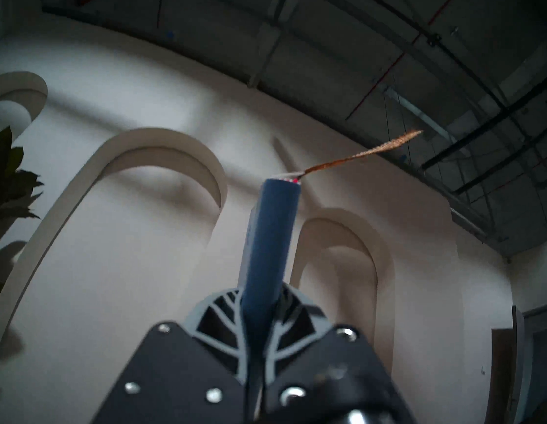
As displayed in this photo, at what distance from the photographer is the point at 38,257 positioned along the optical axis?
3.155ft

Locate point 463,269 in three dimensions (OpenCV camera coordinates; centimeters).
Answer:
(206.5, 61.5, 238.4)

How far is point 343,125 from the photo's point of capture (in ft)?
7.07

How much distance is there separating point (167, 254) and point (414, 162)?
2483mm

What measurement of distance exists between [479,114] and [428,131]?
89.2cm

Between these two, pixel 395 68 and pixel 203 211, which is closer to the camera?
pixel 203 211

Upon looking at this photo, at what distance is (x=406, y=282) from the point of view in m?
1.66

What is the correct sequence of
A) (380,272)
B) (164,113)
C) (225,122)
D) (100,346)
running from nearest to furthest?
(100,346) < (164,113) < (225,122) < (380,272)

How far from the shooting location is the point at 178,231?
1.37m

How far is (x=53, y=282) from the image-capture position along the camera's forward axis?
981 millimetres

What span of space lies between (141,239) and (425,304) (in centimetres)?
196.2

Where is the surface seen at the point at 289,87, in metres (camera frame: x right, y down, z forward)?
(0.166, -1.218, 2.294)

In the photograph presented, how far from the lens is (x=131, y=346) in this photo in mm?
1014

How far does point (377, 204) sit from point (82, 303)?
81.23 inches

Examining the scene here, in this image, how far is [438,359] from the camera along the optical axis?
58.13 inches

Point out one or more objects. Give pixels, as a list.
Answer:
- blue notebook (268, 239)

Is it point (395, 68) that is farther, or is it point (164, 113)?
point (395, 68)

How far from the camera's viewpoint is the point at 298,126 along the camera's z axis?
1.96 m
